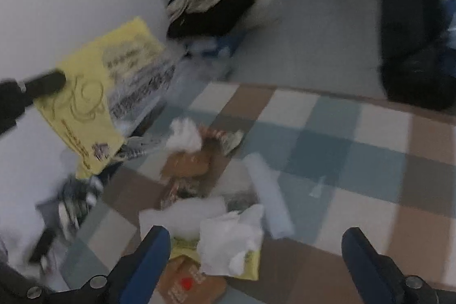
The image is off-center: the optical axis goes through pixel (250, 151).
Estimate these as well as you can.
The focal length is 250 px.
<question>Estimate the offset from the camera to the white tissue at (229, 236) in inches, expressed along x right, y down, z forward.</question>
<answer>(-0.9, 2.4, 7.7)</answer>
